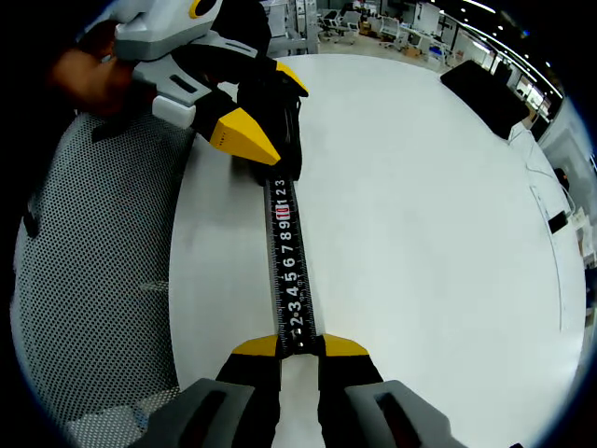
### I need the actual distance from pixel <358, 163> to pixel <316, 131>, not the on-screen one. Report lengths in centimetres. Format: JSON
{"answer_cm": 6.3}

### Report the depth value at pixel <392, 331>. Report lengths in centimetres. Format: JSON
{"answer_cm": 12.3}

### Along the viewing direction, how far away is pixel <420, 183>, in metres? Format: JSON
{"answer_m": 0.167}

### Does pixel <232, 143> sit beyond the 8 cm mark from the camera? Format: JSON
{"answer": true}

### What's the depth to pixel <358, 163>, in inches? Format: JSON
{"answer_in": 7.0}

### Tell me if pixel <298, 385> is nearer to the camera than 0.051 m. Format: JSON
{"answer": false}

